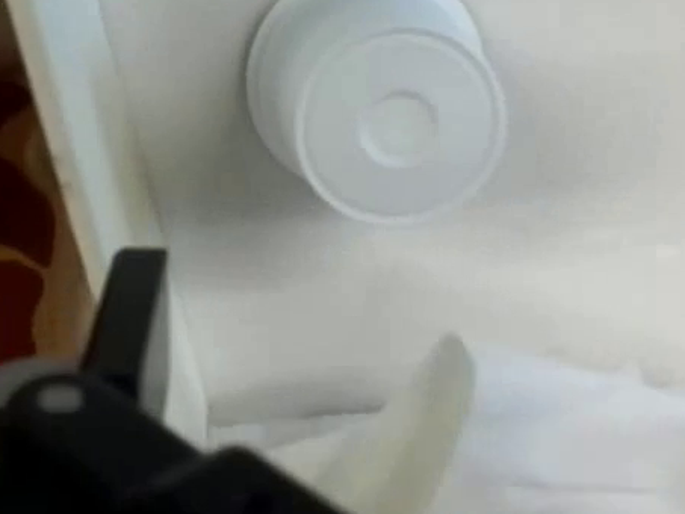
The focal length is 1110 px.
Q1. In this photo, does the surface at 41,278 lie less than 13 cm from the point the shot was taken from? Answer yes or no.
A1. no

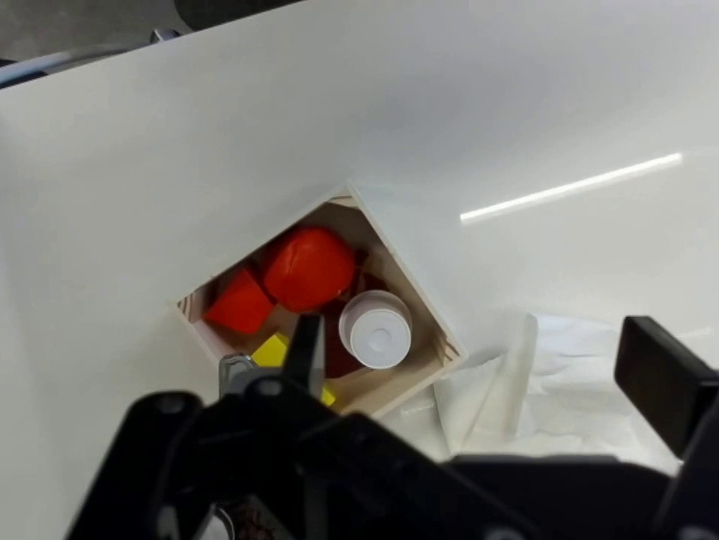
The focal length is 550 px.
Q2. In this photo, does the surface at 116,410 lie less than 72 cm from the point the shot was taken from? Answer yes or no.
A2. yes

